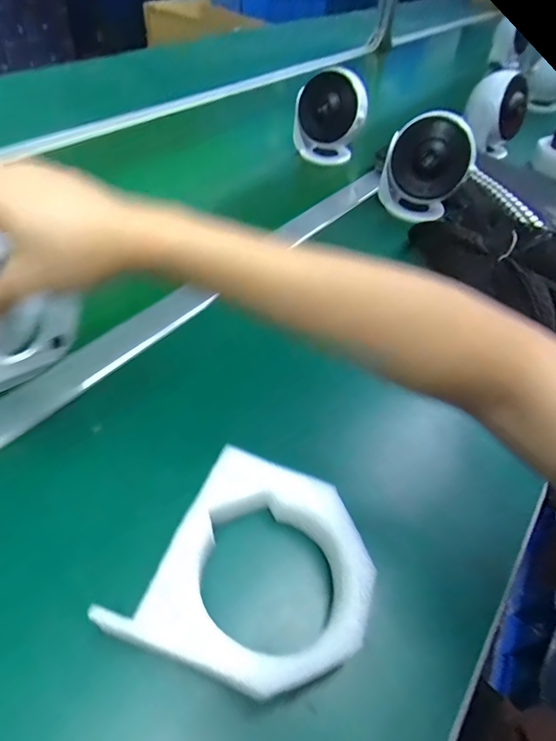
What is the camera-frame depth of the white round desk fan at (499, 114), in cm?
68.2
